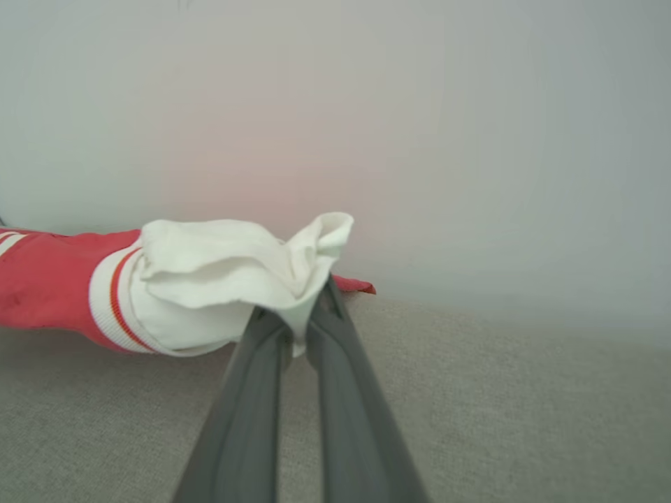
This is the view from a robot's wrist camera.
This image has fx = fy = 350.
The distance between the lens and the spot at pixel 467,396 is 10 in.
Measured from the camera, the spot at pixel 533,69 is 13 in away.
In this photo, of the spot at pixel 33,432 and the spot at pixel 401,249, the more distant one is the spot at pixel 401,249.
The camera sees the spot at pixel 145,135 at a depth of 18 in.
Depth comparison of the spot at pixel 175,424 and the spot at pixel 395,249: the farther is the spot at pixel 395,249.
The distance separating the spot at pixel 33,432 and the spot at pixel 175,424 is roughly 4 in.
